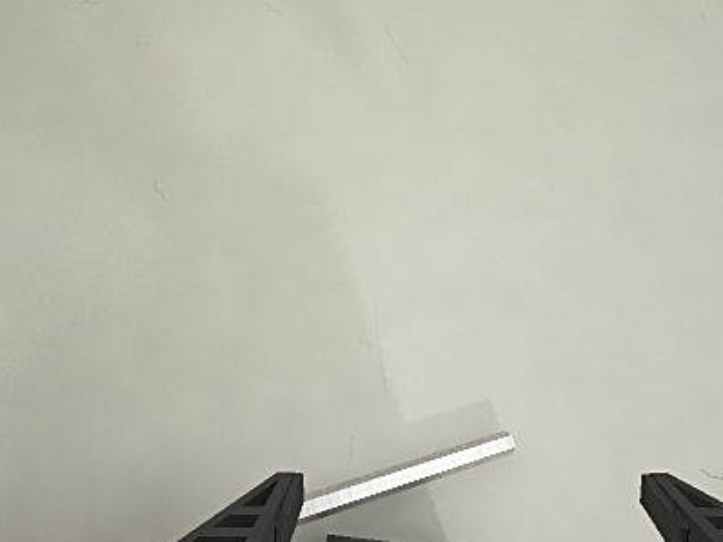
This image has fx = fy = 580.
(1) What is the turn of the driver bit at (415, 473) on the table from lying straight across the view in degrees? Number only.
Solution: 15
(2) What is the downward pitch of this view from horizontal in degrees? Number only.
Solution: 65
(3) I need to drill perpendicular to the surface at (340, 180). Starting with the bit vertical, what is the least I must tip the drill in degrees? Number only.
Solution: 0
